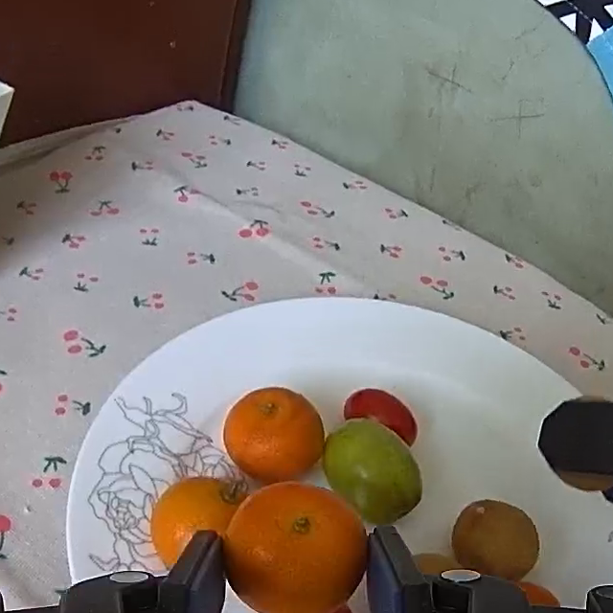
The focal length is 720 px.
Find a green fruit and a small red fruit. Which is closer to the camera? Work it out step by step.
Green fruit: at (372, 468), depth ≈ 21.8 cm
Small red fruit: at (379, 411), depth ≈ 24.4 cm
Depths: 21.8 < 24.4
Closer: green fruit
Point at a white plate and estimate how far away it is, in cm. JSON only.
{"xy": [491, 373], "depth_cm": 28.2}
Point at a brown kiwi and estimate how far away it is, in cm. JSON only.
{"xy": [496, 538], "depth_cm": 20.8}
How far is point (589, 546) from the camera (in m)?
0.23
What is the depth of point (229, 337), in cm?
26.8
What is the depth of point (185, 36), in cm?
41.0
